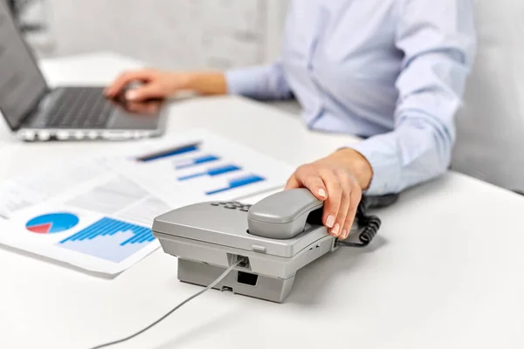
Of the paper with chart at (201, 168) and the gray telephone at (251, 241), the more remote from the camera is the paper with chart.
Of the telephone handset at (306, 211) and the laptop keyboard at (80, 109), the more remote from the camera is the laptop keyboard.
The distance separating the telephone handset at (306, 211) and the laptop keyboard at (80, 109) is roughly 65.5 centimetres.
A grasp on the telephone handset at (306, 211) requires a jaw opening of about 4.5 centimetres.
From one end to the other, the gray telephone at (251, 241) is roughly 23.1 centimetres.
